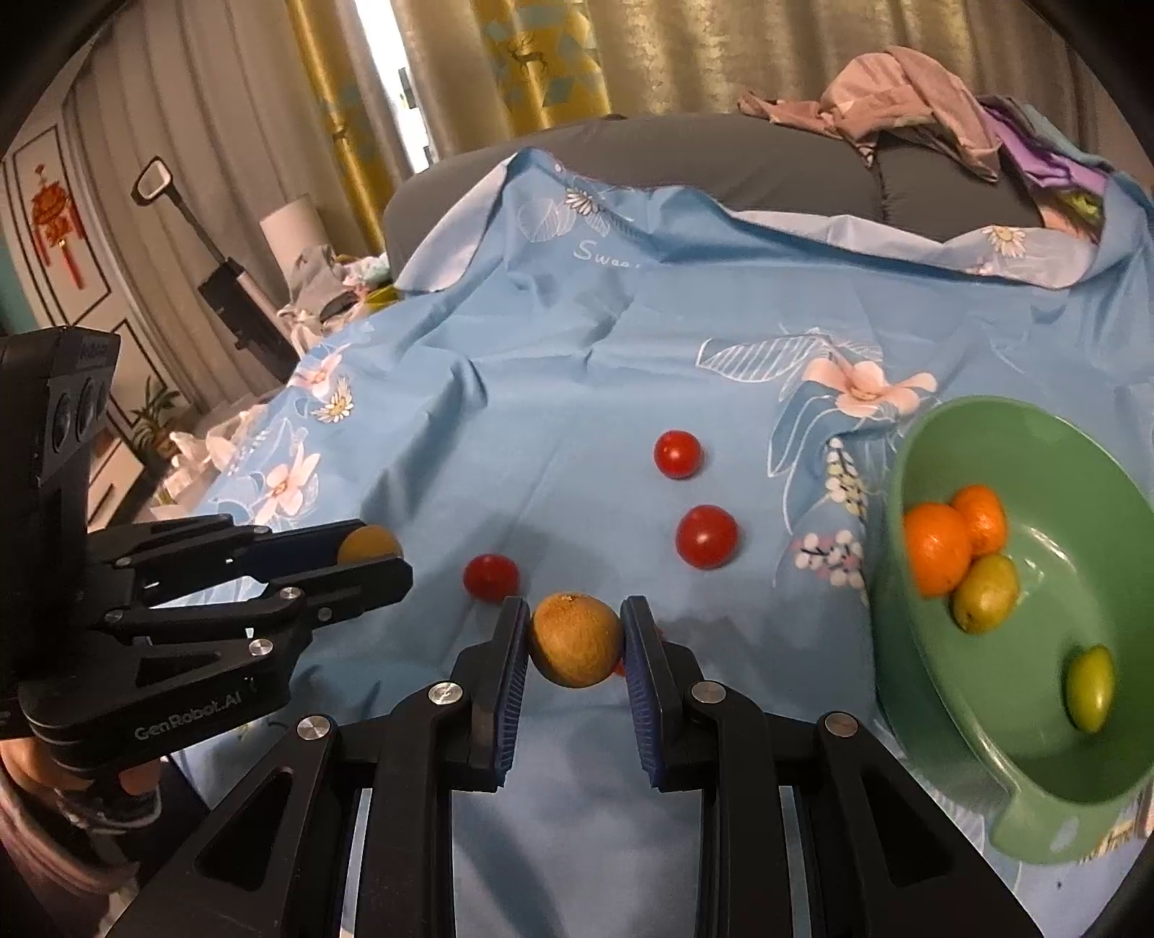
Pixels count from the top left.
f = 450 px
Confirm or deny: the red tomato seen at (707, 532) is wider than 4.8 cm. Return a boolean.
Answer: false
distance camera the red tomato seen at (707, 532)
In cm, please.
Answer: About 20.3 cm.
